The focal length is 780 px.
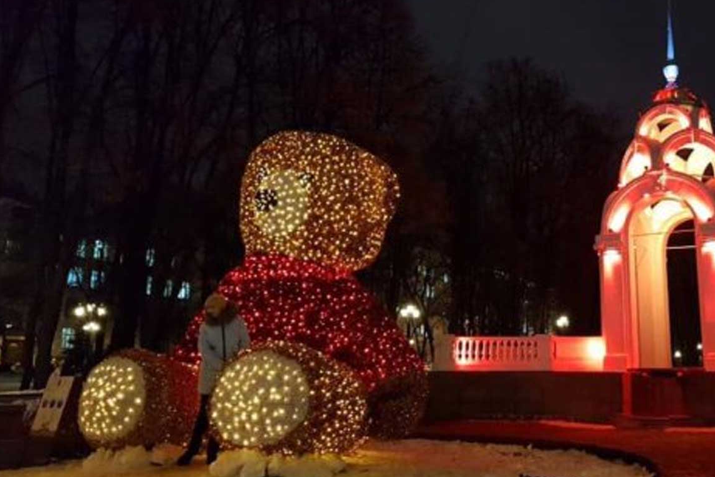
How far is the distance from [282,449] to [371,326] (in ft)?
6.98

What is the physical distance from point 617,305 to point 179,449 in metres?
11.0

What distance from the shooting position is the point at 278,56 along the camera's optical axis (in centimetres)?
1900

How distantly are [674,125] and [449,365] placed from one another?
7022 millimetres

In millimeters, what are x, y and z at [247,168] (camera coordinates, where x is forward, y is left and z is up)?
(8946, 1266, 798)

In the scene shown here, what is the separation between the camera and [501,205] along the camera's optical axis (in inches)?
1153

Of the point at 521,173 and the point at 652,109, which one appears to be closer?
the point at 652,109

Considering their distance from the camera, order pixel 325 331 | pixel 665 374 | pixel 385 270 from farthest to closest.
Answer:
pixel 385 270, pixel 665 374, pixel 325 331

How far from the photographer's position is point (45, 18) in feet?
50.1

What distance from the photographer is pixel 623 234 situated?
16.0m

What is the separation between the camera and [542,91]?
29.0 meters

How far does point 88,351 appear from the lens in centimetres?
2163

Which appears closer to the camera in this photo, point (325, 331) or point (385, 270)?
point (325, 331)

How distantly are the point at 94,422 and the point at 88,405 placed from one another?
170 mm

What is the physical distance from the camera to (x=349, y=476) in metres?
7.00

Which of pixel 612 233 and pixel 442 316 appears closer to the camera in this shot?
pixel 612 233

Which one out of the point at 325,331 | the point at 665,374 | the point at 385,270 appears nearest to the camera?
the point at 325,331

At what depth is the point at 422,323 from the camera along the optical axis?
34.6 m

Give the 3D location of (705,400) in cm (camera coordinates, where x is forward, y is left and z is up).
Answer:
(1327, -595, -276)

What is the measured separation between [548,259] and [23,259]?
20534mm

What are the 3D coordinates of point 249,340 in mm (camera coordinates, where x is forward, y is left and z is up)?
(7524, 1042, -988)

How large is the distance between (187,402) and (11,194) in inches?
832

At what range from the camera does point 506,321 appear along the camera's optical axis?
30464 millimetres
